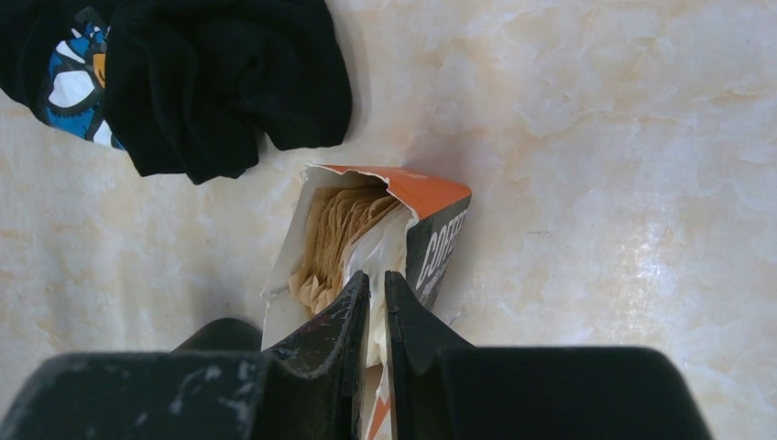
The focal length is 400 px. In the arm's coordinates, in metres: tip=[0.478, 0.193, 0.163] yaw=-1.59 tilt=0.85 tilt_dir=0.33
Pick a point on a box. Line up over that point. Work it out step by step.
Box: pixel (432, 215)
Where the gripper would land: (386, 272)
Error right in the image ≈ 0.014 m
Error up in the image ≈ 0.022 m
Image right, in the arm's axes = (cos(yaw), sin(yaw)) = (cos(-1.59), sin(-1.59)) = (-0.019, -1.000)
Image up, in the arm's axes = (-sin(yaw), cos(yaw)) = (1.000, -0.019)
Move = error right · image right + error up · image up = 0.014 · (-0.019, -1.000) + 0.022 · (1.000, -0.019) = (0.022, -0.014) m
New position = tip + move = (0.478, 0.193) + (0.022, -0.014) = (0.500, 0.179) m
Length of the move = √(0.022² + (-0.014)²) = 0.026 m
Lined up to begin with (within 0.02 m)? 0.026 ≥ 0.02, so no
